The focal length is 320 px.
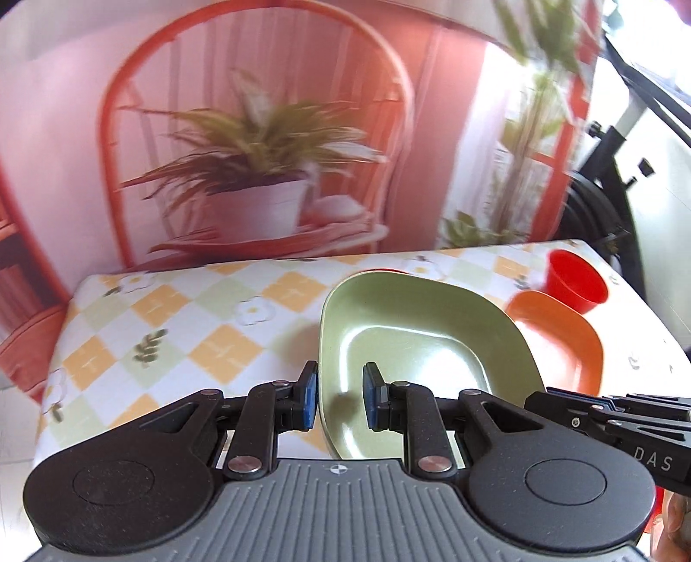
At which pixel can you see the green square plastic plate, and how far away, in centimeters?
[415, 346], 19.2 centimeters

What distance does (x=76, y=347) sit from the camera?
0.27 meters

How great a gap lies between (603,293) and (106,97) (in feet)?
2.23

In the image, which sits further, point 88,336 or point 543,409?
point 88,336

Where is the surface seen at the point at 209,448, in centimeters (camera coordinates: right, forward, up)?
(-3.5, 7.5, -4.2)

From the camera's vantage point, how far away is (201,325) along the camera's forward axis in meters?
0.32

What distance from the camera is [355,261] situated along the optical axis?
428mm

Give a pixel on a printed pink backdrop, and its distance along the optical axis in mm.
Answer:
[268, 143], 366 mm

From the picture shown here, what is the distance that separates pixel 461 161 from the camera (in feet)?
1.64

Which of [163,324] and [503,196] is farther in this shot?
[503,196]

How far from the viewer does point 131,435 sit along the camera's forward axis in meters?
0.06

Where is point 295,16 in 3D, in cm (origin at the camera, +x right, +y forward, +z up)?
(-4.6, 24.6, 29.1)

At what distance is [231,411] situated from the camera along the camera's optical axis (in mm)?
93

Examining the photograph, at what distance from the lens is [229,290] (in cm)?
36.4

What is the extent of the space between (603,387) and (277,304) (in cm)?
42.1

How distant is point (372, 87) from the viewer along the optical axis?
1.152 ft

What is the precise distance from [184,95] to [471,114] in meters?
0.42

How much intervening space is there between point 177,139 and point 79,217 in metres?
0.17

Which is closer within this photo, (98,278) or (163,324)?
(163,324)

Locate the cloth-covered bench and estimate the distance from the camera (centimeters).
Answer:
(207,342), 30.7 centimeters
